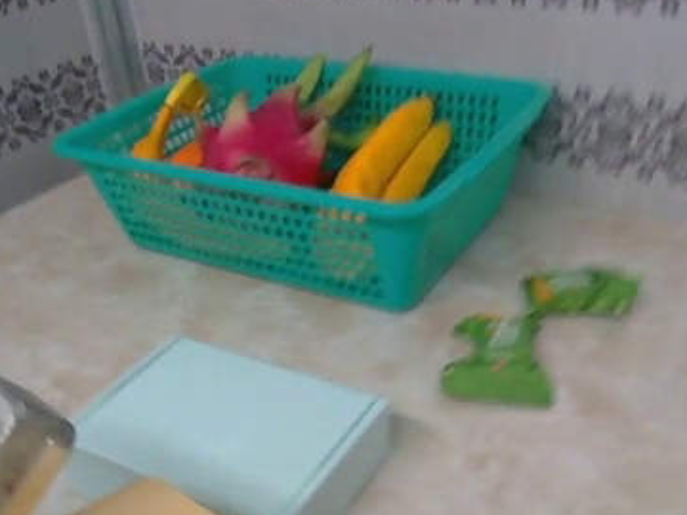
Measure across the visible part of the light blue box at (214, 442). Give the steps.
Physical size ≈ 16.1 cm
Edge pixels: (91, 404), (361, 488)
Size in the image = √((361 - 91)² + (488 - 404)²) = 283 px
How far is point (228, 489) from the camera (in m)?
0.363
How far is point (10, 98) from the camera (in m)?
0.786
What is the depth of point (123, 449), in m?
0.393
